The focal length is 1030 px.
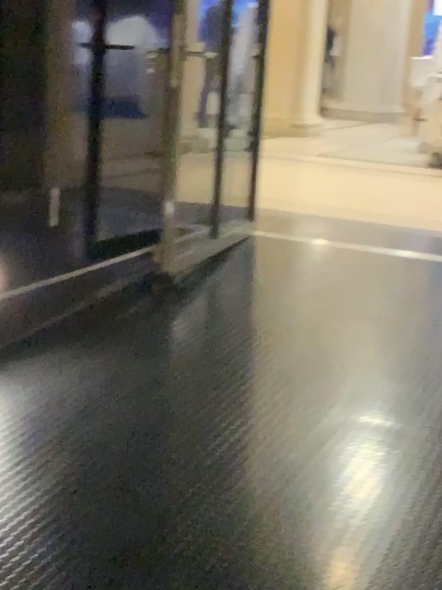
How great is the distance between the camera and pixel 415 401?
12.2 ft

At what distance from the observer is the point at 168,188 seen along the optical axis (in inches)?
193

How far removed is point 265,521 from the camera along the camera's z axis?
2.87m

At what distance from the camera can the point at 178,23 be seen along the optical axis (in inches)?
183

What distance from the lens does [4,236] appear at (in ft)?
13.6

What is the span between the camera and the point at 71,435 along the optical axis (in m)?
3.36

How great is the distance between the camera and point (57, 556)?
2.67m

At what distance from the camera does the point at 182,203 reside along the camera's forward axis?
16.2 feet

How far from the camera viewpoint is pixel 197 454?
3262 millimetres

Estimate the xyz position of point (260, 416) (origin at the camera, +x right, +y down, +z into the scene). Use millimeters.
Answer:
(137, 412, 3567)

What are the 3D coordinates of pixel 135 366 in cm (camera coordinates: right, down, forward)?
(-33, 27, 395)
